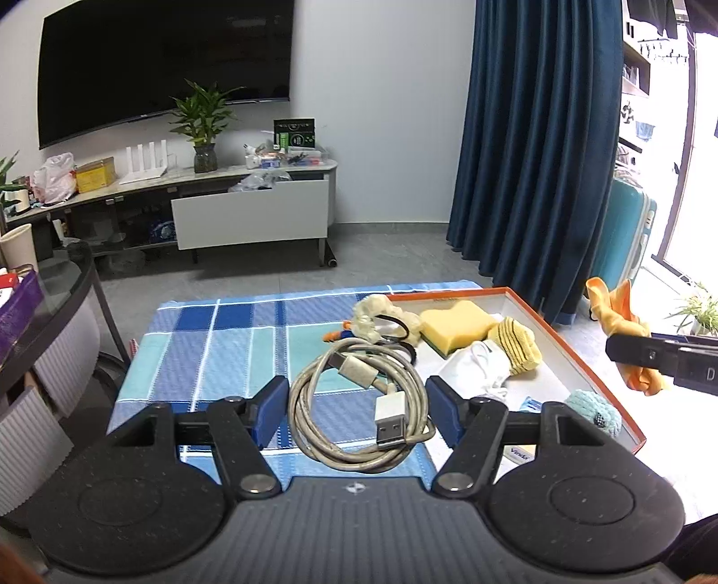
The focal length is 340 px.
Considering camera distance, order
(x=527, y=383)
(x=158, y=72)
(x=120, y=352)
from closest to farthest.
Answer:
(x=527, y=383)
(x=120, y=352)
(x=158, y=72)

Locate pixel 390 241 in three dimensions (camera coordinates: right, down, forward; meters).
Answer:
(0.171, -0.355, 1.776)

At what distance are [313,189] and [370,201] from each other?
2.041 ft

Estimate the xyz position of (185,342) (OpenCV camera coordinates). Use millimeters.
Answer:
(-241, 48, 424)

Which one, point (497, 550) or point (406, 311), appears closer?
point (497, 550)

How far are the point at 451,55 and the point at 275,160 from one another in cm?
107.5

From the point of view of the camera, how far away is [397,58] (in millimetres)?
1303

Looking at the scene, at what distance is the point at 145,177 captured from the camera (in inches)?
47.43

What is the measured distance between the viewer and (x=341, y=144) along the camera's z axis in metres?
1.524

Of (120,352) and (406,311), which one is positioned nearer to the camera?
(406,311)

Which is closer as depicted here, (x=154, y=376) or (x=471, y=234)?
(x=154, y=376)

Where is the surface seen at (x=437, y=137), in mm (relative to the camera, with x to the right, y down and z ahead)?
(419, -897, 1572)

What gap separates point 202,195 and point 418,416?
1.217 m

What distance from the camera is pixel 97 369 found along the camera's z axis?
79.8 cm

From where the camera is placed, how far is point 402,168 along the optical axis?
1.653 m

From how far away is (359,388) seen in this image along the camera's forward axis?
14.82 inches

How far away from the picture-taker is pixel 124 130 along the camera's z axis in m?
1.160

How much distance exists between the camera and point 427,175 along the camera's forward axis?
5.576ft

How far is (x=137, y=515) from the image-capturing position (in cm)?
4.4

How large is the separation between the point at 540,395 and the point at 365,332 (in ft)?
0.782

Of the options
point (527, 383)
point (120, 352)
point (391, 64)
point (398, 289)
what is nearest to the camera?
point (527, 383)

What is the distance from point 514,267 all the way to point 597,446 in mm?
1401

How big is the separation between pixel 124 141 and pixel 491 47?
1.798 meters
